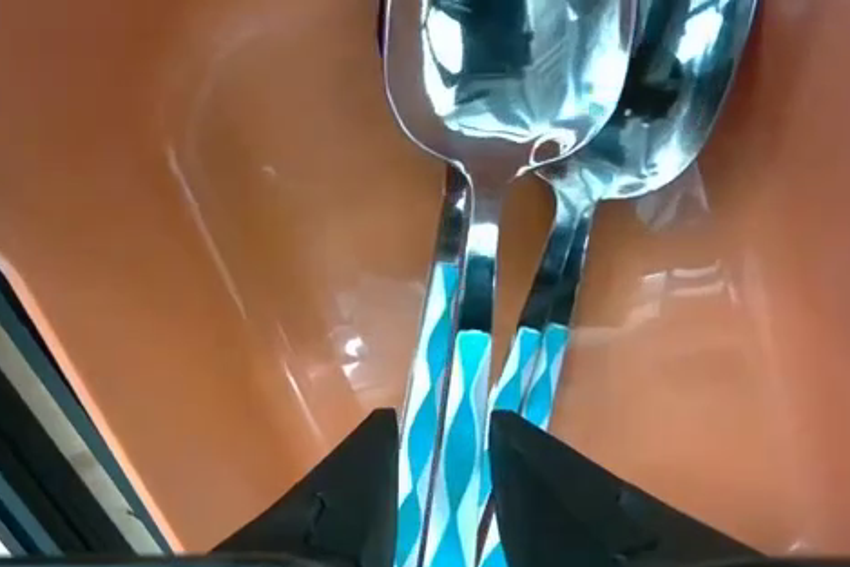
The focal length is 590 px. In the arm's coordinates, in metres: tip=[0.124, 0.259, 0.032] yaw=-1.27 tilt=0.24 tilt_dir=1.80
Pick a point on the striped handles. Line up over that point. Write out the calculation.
Striped handles: at (461, 426)
Spot straight below the gripper: (446, 431)
Offset right in the image ≈ 0.003 m
Offset up in the image ≈ 0.001 m
Image right, in the arm's axes = (cos(yaw), sin(yaw)) = (cos(-1.27), sin(-1.27)) = (0.296, -0.955)
Image up, in the arm's axes = (-sin(yaw), cos(yaw)) = (0.955, 0.296)
Move = offset right · image right + offset up · image up = 0.003 · (0.296, -0.955) + 0.001 · (0.955, 0.296) = (0.002, -0.003) m
New position = tip + move = (0.124, 0.259) + (0.002, -0.003) = (0.126, 0.256) m
Distance to move = √(0.002² + (-0.003)²) = 0.004 m
Lined up to begin with (within 0.02 m)? 0.004 < 0.02, so yes
